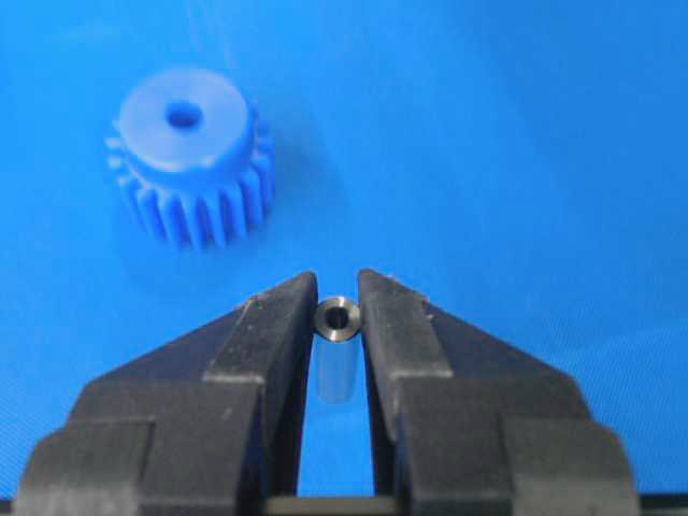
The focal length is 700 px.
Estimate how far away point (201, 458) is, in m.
0.071
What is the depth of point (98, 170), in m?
0.301
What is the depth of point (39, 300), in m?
0.267
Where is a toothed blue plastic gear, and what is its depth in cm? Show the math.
Pixel: (191, 158)
Opposite edges: (152, 76), (233, 237)
Size in the image = √((233 − 152)² + (237 − 76)²) = 180 px
True size ≈ 7.0 cm
Depth = focal length × true size ÷ size in the image = 700 × 7.0 ÷ 180 = 27.2 cm
